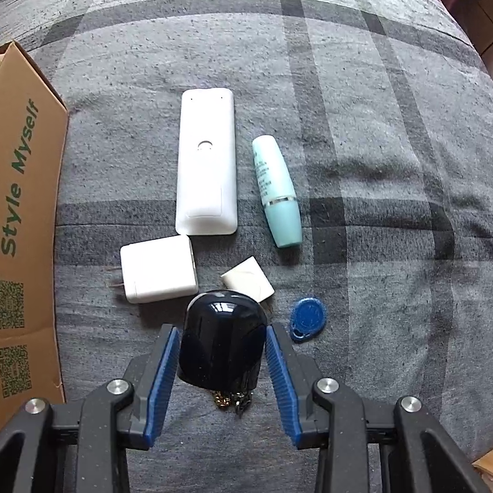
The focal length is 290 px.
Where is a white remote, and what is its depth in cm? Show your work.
Location: (206, 171)
Opposite edges: (178, 161), (235, 161)
Size in pixels = 235 - 178 = 57 px
Actual size ≈ 4.4 cm
Distance = focal length · actual size / size in pixels = 290 · 4.4 / 57 = 22.4 cm
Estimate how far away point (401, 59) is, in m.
0.234
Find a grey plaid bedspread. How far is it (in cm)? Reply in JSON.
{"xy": [340, 56], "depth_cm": 23.3}
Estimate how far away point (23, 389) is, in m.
0.143
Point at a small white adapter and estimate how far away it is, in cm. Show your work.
Location: (157, 268)
Opposite edges: (122, 276), (194, 263)
Size in pixels = √((194 - 122)² + (276 - 263)²) = 73 px
Actual size ≈ 5.1 cm
Distance = focal length · actual size / size in pixels = 290 · 5.1 / 73 = 20.3 cm
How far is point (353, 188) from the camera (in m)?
0.213
